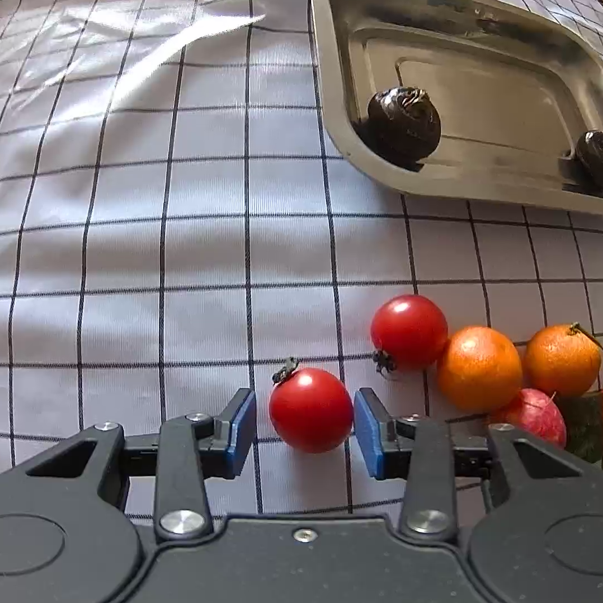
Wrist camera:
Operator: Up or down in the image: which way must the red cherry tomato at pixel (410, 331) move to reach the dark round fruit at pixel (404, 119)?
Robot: up
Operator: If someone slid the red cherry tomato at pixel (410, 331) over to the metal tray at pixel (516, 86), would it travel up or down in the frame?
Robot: up
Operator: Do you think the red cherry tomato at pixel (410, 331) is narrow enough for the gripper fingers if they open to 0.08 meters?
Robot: yes
